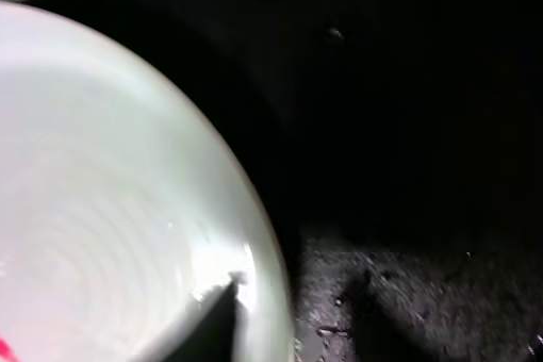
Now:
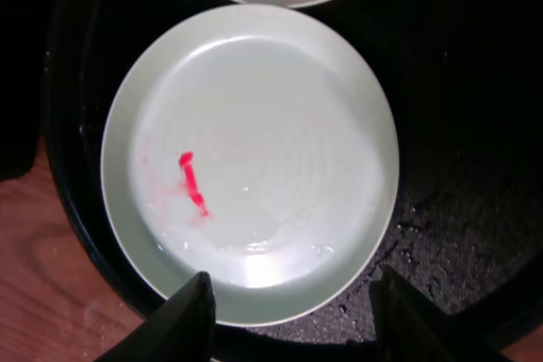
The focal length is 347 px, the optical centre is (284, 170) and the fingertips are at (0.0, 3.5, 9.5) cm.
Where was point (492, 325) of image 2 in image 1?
out of view
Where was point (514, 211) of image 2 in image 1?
[493, 282]
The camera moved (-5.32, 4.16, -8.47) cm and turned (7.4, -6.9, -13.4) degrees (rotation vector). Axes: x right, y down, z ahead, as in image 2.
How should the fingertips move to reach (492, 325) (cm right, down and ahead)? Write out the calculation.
Same point in image 1: out of view, so can't triangulate
Depth: about 17.3 cm
Right of the camera: about 10.5 cm
Down from the camera: about 7.9 cm
Offset = (right, down, depth) - fingertips = (10.5, 7.9, 17.3) - (0.0, 3.5, 9.5) = (10.5, 4.4, 7.8) cm
Would the fingertips close on that exact spot? no
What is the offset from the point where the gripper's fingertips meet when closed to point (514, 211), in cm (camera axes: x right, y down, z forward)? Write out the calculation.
Same point in image 1: (493, 282)
Lens distortion: small
Corrected for the turn = (493, 282) rotated by (-7.4, 6.9, 13.4) degrees = (527, 405)
Parallax in y = 405 - 211 = 194 px
Pixels from centre = 405 - 170 = 235 px
Depth = (focal length * move down - pixels from centre * move ahead) / parallax = (347 * 4.16 - 235 * (-8.47)) / 194 = (1443.52 - (-1990.45)) / 194 = 3433.97 / 194 = 17.7 cm
Right of the camera: about 11.9 cm
Down from the camera: about 2.1 cm
Offset = (right, down, depth) - fingertips = (11.9, 2.1, 17.7) - (0.0, 3.5, 9.5) = (11.9, -1.4, 8.2) cm
Would the fingertips close on that exact spot? no
